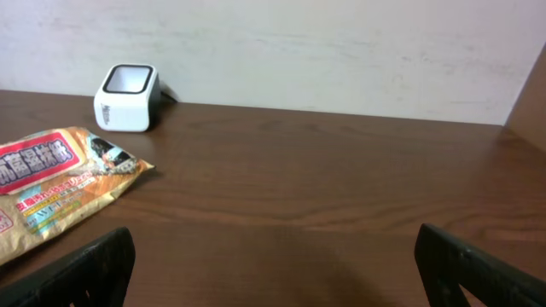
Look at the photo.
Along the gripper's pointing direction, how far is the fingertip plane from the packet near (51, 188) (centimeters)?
16.9 cm

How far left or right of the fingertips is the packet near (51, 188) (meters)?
0.228 m left

